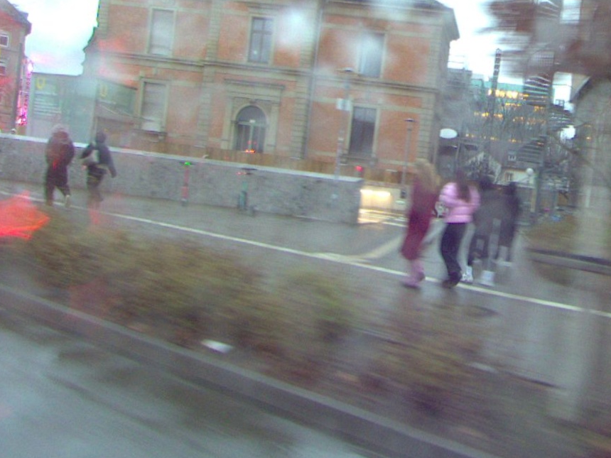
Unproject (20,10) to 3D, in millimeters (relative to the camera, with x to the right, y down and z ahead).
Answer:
(-4787, -3640, 13101)

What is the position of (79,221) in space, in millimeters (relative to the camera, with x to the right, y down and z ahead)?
(-2799, -103, 9669)

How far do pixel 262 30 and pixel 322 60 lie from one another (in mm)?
3653

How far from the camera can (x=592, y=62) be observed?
4.11 m

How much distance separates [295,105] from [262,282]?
3267 centimetres

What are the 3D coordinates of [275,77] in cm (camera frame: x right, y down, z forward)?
(-156, -812, 3957)

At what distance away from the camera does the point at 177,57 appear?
137ft

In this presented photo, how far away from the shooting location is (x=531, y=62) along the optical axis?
4514 mm

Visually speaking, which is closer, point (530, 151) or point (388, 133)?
point (530, 151)

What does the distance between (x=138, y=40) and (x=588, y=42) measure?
41.2m

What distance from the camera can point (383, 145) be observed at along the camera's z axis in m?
38.9

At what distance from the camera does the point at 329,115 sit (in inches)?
1562

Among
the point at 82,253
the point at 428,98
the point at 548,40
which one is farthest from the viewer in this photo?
the point at 428,98

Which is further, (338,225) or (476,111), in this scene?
(476,111)

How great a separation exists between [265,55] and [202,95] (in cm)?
849

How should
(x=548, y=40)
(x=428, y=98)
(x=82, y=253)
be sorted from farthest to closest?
(x=428, y=98), (x=82, y=253), (x=548, y=40)

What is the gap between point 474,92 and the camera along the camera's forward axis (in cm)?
6424

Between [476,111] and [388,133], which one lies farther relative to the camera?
[476,111]

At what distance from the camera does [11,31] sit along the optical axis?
12426 mm

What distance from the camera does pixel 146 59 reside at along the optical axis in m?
42.2

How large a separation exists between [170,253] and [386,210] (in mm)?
25178

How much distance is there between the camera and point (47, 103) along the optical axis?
34026 mm

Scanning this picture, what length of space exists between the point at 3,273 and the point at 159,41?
3599 centimetres
